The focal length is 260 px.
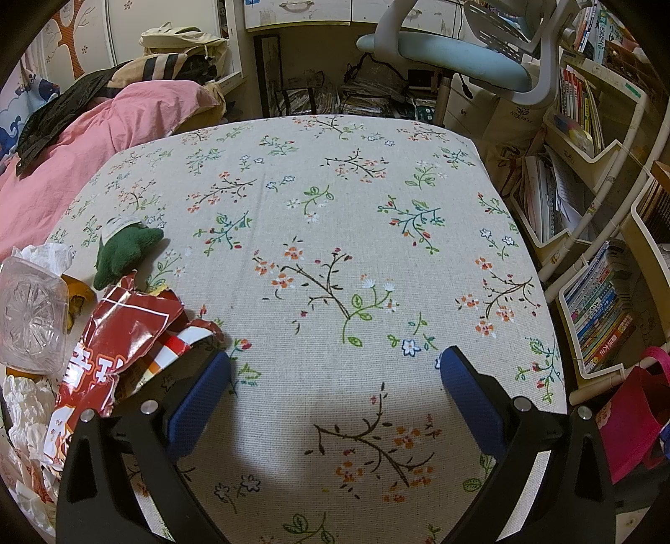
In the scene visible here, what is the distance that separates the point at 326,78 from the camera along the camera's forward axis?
111.6cm

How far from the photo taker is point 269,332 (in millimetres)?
122

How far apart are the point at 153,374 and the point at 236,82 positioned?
102.7 cm

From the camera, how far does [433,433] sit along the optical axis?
0.093 metres

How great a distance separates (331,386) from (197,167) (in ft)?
0.762

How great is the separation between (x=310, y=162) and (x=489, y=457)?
238 millimetres

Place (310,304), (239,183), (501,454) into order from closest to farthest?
1. (501,454)
2. (310,304)
3. (239,183)

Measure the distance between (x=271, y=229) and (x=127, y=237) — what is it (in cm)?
10.3

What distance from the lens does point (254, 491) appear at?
0.079 metres

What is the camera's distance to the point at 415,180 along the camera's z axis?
19.0cm

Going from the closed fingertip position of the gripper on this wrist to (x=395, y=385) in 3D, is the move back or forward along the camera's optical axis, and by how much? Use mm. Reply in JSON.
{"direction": "back", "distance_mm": 23}

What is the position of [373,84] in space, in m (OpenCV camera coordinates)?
(0.207, -1.050, 1.071)

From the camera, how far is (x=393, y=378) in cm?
10.8

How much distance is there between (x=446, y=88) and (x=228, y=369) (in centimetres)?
75.5

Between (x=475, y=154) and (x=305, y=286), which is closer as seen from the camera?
(x=305, y=286)

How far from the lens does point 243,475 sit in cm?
8.3

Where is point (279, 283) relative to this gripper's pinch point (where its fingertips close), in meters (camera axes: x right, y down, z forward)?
(-0.031, -0.036, 0.009)

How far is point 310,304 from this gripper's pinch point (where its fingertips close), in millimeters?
29

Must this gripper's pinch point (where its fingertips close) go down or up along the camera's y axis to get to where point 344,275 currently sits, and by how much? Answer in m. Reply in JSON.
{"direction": "up", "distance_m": 0.040}

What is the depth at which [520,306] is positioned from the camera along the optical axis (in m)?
0.124

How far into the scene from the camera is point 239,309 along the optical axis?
129 millimetres

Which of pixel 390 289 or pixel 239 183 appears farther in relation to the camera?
pixel 239 183

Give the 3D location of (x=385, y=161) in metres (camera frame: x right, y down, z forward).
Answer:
(0.044, -0.104, 0.205)

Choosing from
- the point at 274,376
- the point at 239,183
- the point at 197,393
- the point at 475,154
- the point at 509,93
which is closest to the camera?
the point at 197,393

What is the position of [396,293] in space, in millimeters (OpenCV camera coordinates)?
(32, 6, 133)

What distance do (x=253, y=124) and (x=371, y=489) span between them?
13.59 inches

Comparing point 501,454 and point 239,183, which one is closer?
point 501,454
